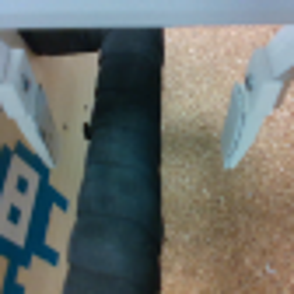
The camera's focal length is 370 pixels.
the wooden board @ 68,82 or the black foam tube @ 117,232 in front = the black foam tube
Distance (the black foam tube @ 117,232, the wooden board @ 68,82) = 16.0 cm
